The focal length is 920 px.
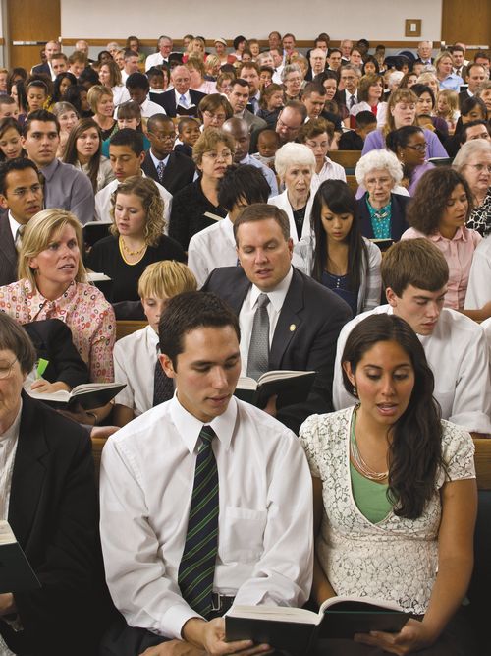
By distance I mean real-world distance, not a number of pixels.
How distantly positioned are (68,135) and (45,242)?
3633 mm

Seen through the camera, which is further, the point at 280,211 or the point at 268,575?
the point at 280,211

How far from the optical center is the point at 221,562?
2.38 metres

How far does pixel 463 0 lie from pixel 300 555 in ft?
55.6

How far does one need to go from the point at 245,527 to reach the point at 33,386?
1.11 meters

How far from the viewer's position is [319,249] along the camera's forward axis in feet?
14.9

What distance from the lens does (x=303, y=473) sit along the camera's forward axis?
2406 mm

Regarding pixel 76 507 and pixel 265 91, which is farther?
pixel 265 91

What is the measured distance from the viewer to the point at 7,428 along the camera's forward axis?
234 cm

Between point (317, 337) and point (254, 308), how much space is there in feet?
0.90

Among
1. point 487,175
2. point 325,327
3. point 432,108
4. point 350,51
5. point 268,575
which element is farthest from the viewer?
point 350,51

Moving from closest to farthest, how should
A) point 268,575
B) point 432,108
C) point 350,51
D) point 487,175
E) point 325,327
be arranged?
point 268,575 → point 325,327 → point 487,175 → point 432,108 → point 350,51

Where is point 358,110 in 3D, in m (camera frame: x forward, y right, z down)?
(10.99, 1.35, -2.59)

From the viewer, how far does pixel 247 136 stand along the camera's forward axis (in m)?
6.86

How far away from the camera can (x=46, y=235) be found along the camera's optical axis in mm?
3607

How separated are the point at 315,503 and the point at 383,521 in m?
0.20

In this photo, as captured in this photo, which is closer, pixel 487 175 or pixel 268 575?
pixel 268 575

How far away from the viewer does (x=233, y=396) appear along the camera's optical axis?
98.3 inches

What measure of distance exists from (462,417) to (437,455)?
0.78 meters

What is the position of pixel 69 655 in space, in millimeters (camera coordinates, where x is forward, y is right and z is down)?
(2377, -455, 843)

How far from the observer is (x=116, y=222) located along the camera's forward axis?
15.6 feet

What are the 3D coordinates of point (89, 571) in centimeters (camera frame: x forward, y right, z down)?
(238, -40, 63)

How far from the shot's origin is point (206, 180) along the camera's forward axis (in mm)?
5773
